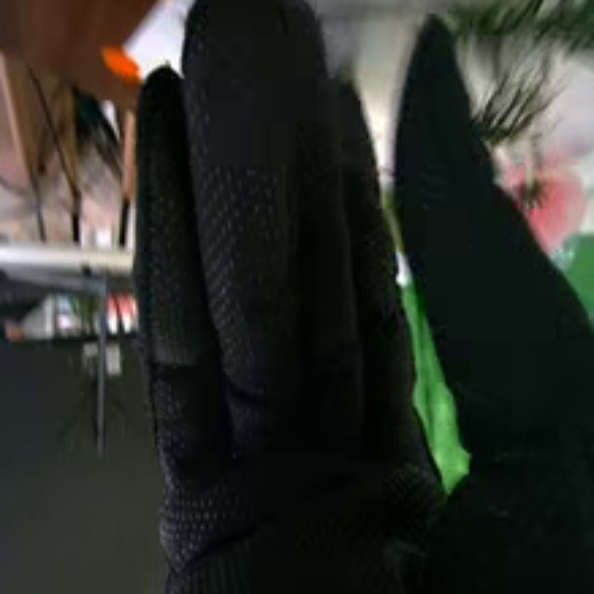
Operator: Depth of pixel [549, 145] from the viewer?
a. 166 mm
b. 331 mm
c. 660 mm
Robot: a. 166 mm
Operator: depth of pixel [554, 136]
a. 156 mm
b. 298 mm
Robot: a. 156 mm
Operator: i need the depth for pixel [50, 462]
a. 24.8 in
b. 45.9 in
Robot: a. 24.8 in
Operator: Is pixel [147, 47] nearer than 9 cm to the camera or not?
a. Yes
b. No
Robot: b. No
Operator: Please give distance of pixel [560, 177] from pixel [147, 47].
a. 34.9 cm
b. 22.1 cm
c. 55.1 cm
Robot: b. 22.1 cm
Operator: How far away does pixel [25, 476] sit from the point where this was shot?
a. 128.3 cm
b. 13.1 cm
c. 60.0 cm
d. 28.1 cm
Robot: c. 60.0 cm
